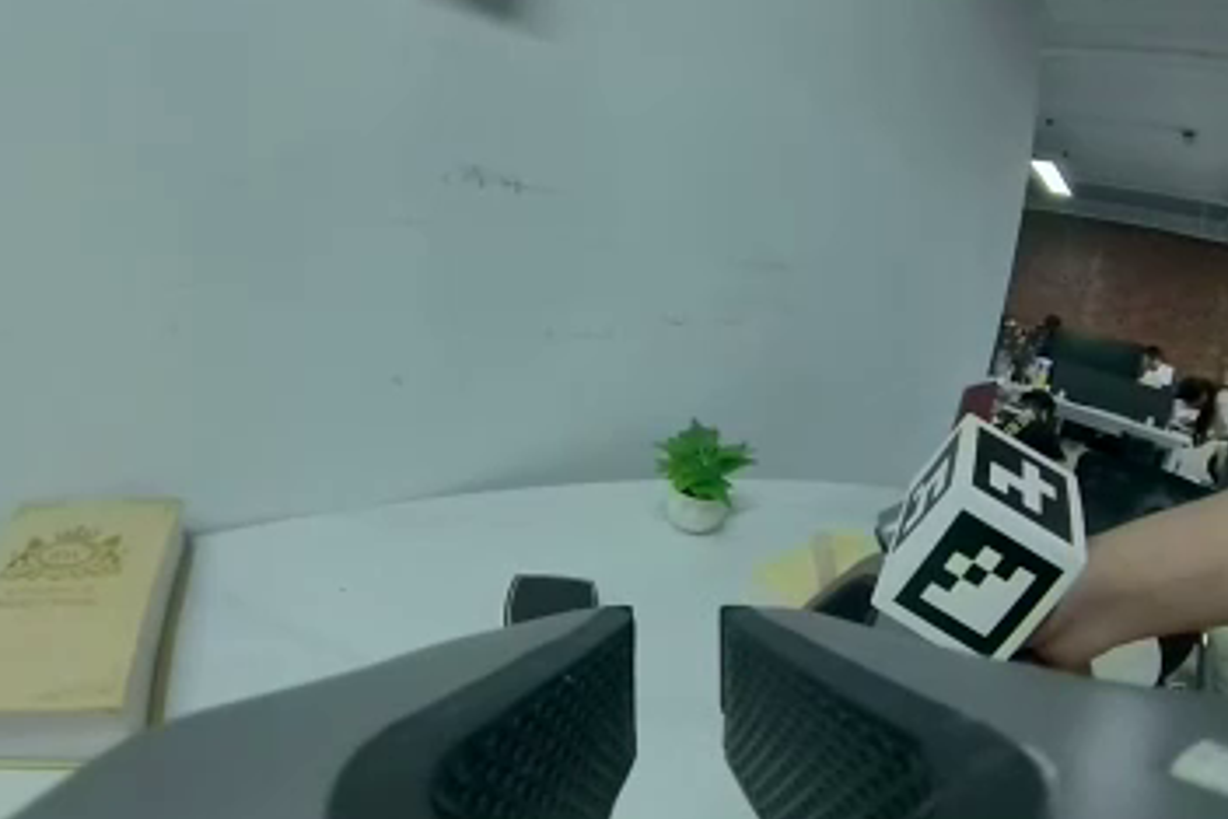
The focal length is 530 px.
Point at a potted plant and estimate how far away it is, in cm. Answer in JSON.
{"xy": [701, 470], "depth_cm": 49.9}
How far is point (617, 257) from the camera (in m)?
0.585
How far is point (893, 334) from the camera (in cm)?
114.6
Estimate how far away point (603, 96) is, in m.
0.517
